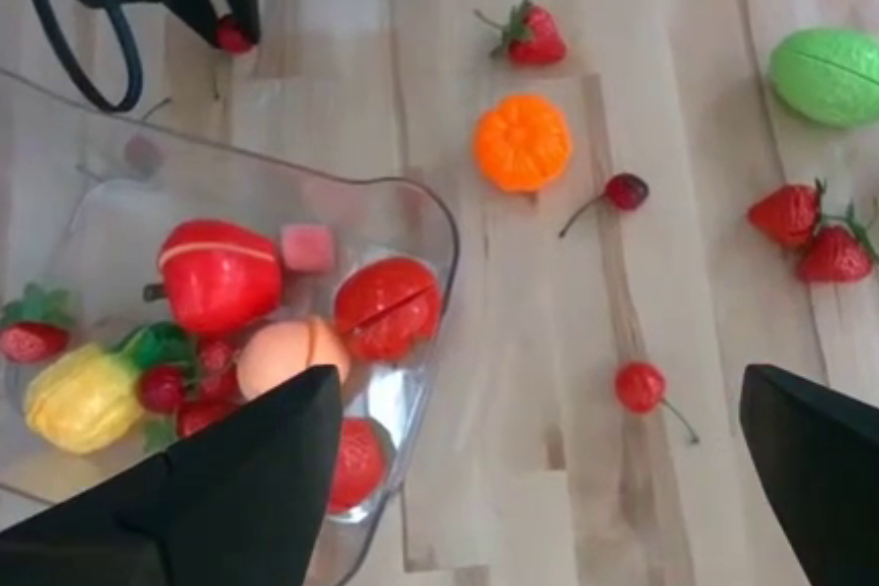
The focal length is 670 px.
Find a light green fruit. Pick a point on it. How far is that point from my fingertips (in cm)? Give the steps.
Where the fingertips would meet: pixel (562, 394), depth ≈ 10.9 cm
Light green fruit: pixel (837, 72), depth ≈ 34.2 cm
Forward = object depth − fingertip depth = 34.2 − 10.9 = 23.3 cm
Right of the fingertips ≈ 16.6 cm
Down from the fingertips ≈ -12.7 cm
Total distance = √(forward² + right² + down²) = √(23.3² + 16.6² + (-12.7)²) = 31.3 cm
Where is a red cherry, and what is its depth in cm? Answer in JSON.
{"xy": [163, 377], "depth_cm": 32.7}
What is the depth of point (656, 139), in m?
0.384
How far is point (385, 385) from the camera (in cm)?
35.9
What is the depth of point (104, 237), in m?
0.381
